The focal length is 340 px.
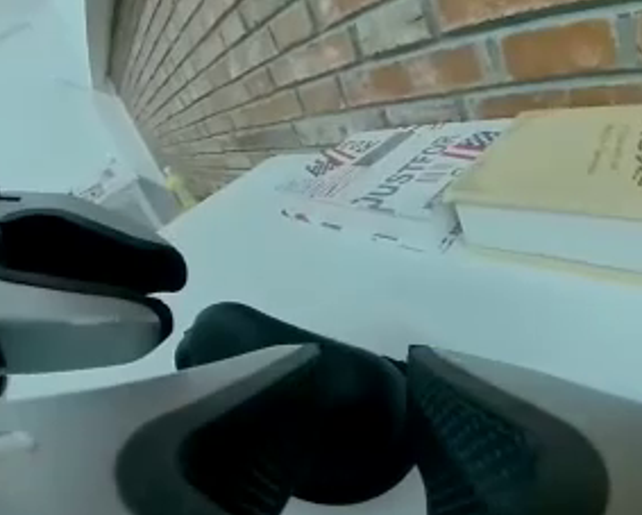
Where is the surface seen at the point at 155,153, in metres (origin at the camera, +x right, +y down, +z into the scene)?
(-1.171, -0.683, 2.230)

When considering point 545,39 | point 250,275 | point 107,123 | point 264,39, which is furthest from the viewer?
point 107,123

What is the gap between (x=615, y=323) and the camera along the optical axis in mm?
139

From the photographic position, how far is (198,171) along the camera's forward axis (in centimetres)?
145.6

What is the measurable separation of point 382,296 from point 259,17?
50.4cm

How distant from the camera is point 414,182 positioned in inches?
10.96

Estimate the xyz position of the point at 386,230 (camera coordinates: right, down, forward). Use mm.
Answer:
(55, -22, 286)

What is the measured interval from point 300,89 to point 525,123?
39.5 cm

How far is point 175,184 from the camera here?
4.808 feet

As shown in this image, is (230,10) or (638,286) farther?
(230,10)

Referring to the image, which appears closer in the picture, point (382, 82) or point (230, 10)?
point (382, 82)

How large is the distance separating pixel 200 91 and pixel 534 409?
40.64 inches

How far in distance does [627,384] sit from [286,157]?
0.655m

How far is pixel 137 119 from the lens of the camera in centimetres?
207.7

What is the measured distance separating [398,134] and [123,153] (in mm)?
2641

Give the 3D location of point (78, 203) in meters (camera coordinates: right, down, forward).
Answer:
(-0.127, -0.023, 0.162)

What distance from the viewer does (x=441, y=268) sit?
23.7 centimetres

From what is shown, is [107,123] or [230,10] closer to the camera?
[230,10]

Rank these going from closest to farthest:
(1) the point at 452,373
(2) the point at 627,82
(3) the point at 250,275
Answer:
(1) the point at 452,373
(2) the point at 627,82
(3) the point at 250,275

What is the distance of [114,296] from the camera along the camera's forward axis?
0.124 metres

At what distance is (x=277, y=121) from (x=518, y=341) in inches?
24.13

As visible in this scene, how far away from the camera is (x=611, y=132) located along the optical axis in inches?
6.90

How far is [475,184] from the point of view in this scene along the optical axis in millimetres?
209
